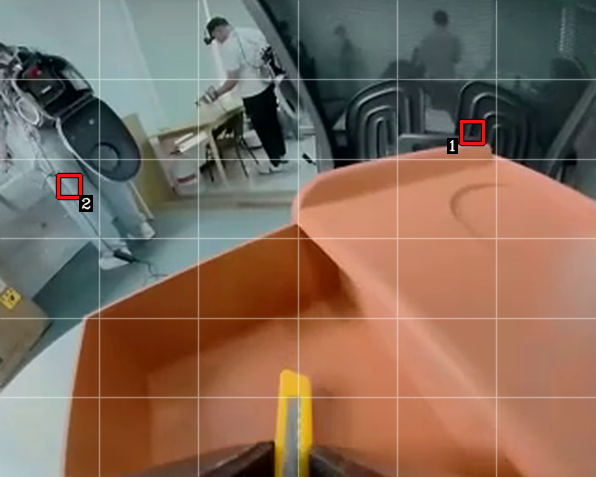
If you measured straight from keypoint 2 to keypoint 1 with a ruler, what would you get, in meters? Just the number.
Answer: 2.13
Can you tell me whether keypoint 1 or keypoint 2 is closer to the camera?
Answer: keypoint 1
